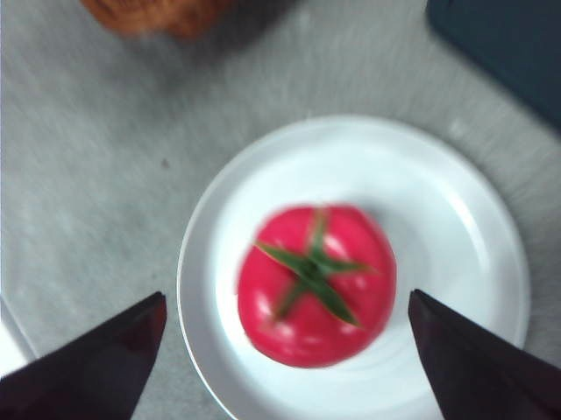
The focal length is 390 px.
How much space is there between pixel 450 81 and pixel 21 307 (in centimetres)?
32.0

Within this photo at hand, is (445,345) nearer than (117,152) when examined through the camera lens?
Yes

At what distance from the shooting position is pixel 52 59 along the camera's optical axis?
1.024 ft

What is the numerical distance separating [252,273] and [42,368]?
0.110 meters

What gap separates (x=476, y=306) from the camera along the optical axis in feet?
0.677

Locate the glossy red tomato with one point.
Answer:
(316, 284)

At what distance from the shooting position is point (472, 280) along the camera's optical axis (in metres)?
0.209

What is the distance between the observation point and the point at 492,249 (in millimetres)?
206

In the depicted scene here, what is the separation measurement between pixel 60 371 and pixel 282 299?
106 mm

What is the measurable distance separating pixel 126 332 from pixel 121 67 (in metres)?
0.254

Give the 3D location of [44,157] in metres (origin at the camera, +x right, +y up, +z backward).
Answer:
(-0.181, 0.038, -0.296)

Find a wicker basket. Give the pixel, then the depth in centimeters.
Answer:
(158, 13), 22.2 centimeters

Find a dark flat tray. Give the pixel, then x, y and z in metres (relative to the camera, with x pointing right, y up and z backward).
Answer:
(508,44), at (0.127, 0.095, -0.228)

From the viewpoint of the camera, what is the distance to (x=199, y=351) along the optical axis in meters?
0.226

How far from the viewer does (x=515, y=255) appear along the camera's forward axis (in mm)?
197

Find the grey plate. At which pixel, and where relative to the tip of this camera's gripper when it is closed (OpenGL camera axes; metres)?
(465, 219), offset (0.095, 0.024, -0.091)

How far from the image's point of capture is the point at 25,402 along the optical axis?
68 millimetres

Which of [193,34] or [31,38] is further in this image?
[31,38]

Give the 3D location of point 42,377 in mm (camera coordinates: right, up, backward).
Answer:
(-47, -33, -76)

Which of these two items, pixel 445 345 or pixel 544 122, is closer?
pixel 445 345

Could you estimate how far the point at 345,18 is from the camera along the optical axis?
259 mm
